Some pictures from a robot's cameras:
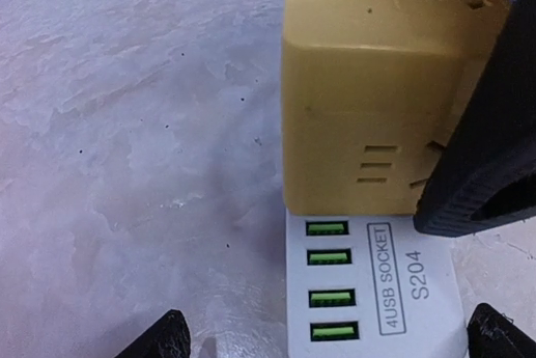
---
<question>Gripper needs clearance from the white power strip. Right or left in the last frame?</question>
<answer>left</answer>
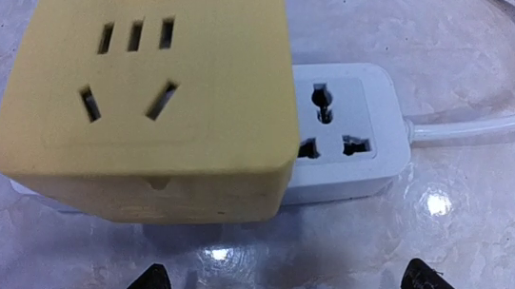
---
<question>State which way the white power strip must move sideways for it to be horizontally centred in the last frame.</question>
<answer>left</answer>
